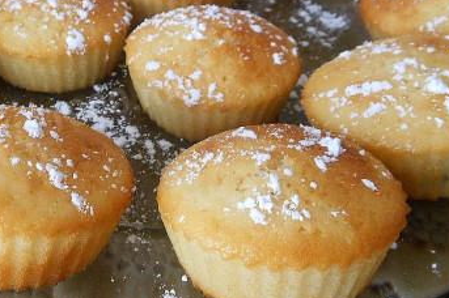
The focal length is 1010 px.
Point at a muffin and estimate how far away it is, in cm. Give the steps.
Pixel: (280, 218)
Edge pixels: (160, 208), (401, 229)
Apparent span = sqrt((401 - 160)^2 + (229 - 208)^2) = 242 px
Actual span: about 7.0 cm
Distance = focal length * actual span / apparent span = 1010 * 7.0 / 242 = 29.2 cm
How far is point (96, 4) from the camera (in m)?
0.382
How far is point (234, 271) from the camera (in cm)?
28.7
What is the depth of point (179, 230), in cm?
29.5
